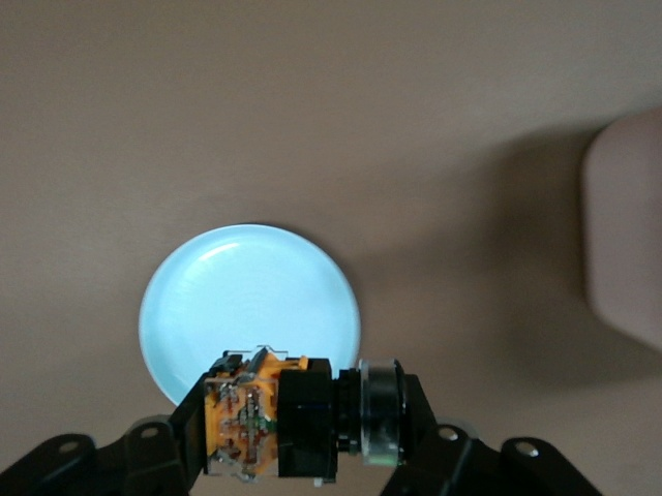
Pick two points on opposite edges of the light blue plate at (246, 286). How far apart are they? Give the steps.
Real size ≈ 18.0 cm
Edges: (140, 327), (350, 286)
Size in the image = √((350 − 140)² + (327 − 286)²) = 214 px
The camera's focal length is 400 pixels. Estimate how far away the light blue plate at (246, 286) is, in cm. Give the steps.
Depth = focal length × real size ÷ size in the image = 400 × 18.0 ÷ 214 = 33.6 cm
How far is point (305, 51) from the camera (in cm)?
33.5
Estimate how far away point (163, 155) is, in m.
0.337
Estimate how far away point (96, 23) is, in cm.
32.0
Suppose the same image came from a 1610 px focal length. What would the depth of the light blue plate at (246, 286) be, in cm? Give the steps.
Depth = focal length × real size ÷ size in the image = 1610 × 18.0 ÷ 214 = 135.4 cm
